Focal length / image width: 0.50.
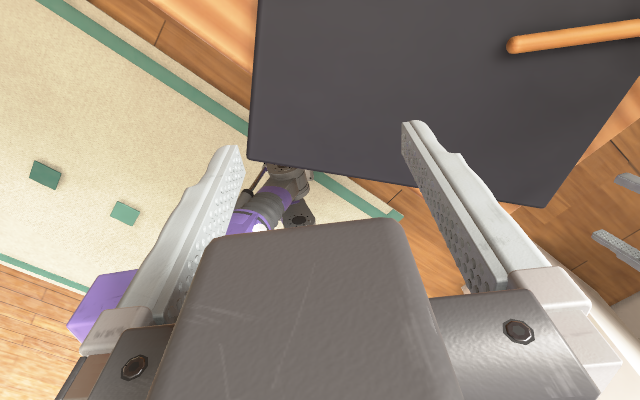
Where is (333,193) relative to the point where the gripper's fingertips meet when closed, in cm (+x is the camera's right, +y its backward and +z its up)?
(5.7, -123.2, 0.2)

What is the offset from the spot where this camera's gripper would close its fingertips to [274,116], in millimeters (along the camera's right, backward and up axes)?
(-58, -253, 80)

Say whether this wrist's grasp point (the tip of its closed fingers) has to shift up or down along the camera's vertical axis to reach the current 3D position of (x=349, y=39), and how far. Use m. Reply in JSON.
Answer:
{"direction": "up", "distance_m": 0.154}

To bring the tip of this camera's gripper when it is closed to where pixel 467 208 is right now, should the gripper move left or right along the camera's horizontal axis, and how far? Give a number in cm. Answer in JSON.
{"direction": "right", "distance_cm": 4.4}

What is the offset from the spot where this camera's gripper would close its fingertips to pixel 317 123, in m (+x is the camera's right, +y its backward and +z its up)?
(-0.003, -0.259, 0.073)

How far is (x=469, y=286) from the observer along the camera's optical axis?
9.3 cm

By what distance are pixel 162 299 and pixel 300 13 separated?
1.157 ft

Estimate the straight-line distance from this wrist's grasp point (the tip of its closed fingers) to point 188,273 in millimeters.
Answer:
92

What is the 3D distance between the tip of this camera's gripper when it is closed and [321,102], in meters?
0.262

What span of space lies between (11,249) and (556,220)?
8.344 feet

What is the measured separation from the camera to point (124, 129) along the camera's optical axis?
4.032 ft

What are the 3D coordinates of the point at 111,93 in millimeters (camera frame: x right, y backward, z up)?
(-729, -1154, 372)

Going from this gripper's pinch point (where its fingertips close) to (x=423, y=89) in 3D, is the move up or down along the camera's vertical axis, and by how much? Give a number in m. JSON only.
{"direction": "up", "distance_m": 0.109}

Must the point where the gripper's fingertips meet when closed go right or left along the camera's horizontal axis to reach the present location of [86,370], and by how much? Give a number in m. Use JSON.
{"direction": "left", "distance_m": 0.050}

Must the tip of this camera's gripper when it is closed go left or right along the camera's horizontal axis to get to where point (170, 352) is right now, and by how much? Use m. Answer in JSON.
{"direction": "left", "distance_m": 0.017}

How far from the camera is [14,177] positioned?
4.398 ft

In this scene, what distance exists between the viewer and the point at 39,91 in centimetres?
114.8

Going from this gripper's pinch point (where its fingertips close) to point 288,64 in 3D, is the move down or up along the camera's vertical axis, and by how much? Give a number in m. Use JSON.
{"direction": "up", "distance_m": 0.132}

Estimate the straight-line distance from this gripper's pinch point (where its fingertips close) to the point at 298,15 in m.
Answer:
0.258

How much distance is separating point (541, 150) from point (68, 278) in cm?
205.2
